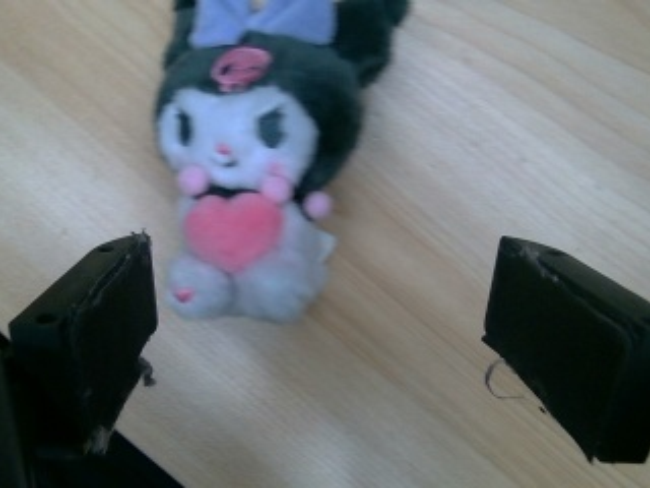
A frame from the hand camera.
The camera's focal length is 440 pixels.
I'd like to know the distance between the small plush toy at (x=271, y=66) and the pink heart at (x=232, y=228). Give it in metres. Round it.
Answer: The distance from the small plush toy at (x=271, y=66) to the pink heart at (x=232, y=228) is 0.05 m.
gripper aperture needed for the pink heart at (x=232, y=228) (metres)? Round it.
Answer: Edge to edge, the pink heart at (x=232, y=228) spans 0.03 m.
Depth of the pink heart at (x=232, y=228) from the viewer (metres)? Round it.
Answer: In camera coordinates, the pink heart at (x=232, y=228) has a depth of 0.13 m.
